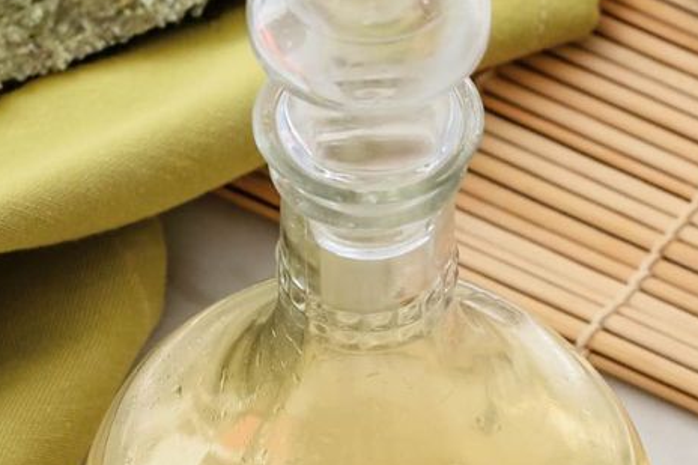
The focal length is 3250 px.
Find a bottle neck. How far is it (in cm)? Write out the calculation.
Position in the image: (364, 274)
Edges: (279, 274), (456, 274)
Size in the image = 456 − 279 = 177 px
Physical size ≈ 3.1 cm
Distance = focal length × physical size ÷ size in the image = 3250 × 3.1 ÷ 177 = 56.9 cm
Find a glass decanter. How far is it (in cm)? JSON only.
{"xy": [366, 456], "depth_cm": 58.5}
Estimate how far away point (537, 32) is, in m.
0.746
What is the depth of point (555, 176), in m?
0.744
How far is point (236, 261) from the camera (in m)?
0.744
